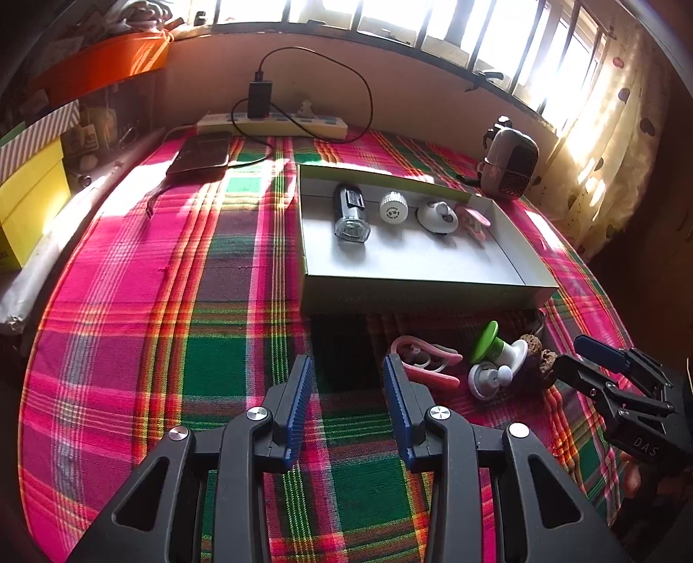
[INFO] real distance the plaid tablecloth @ x=130, y=303 to the white ribbed cap @ x=393, y=207: 233 mm
[INFO] depth separation the plaid tablecloth @ x=130, y=303 to the spot at pixel x=501, y=315: 66 mm
[INFO] the white ribbed cap @ x=393, y=207 observed depth: 237 mm
[INFO] the pink clip @ x=474, y=217 depth estimate: 264 mm
[INFO] the grey-white round knob @ x=438, y=215 range from camera: 255 mm
